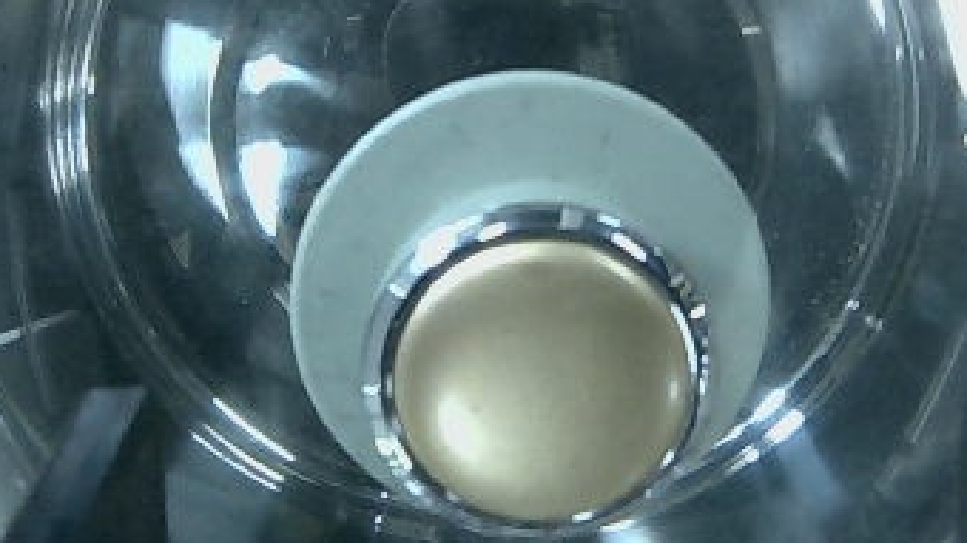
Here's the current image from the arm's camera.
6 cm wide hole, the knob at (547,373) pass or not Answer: yes
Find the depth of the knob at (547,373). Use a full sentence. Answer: The estimated depth of the knob at (547,373) from the camera is 16.0 cm.
